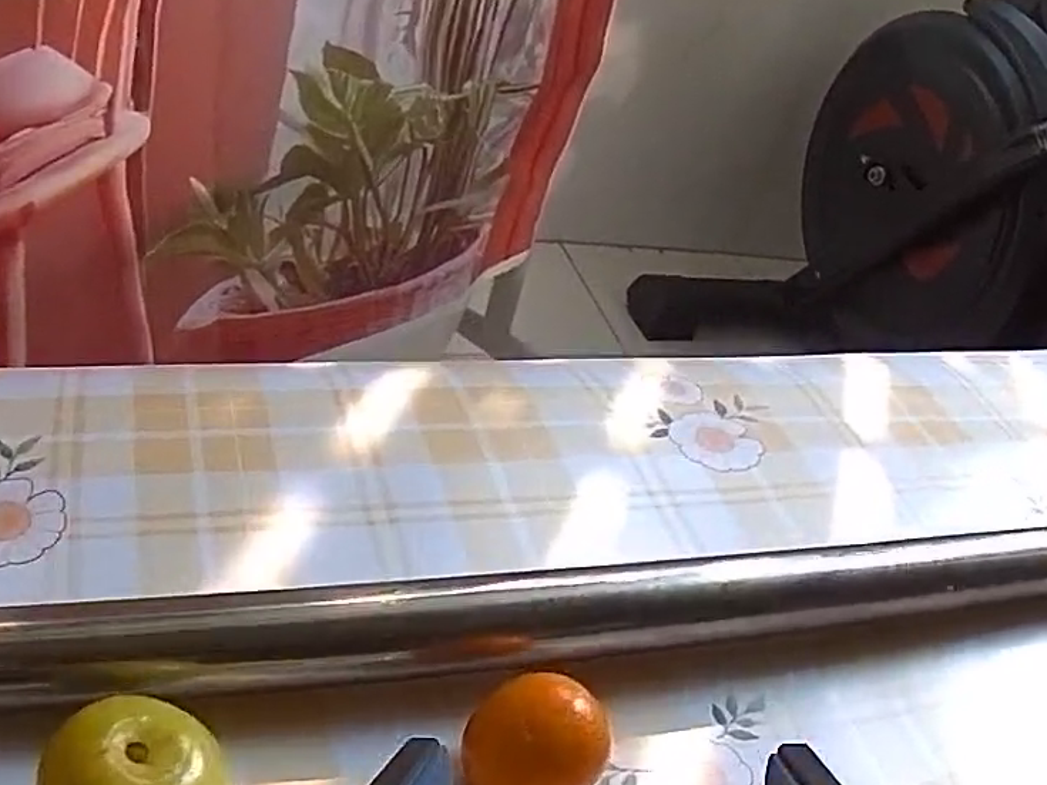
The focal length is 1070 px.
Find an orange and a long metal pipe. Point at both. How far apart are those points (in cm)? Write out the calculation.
Orange: at (539, 741), depth ≈ 25.8 cm
Long metal pipe: at (428, 626), depth ≈ 28.4 cm
Offset across the image ≈ 4.0 cm
Depth offset = 28.4 - 25.8 = 2.6 cm
Total distance = √(offset across the image² + depth offset²) = √(4.0² + 2.6²) = 4.8 cm
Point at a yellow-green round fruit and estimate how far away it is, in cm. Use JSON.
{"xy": [136, 767], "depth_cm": 21.0}
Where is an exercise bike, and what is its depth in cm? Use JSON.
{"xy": [975, 194], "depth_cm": 111.5}
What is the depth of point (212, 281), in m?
0.731
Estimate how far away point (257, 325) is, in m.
0.796
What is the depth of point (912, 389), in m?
0.503
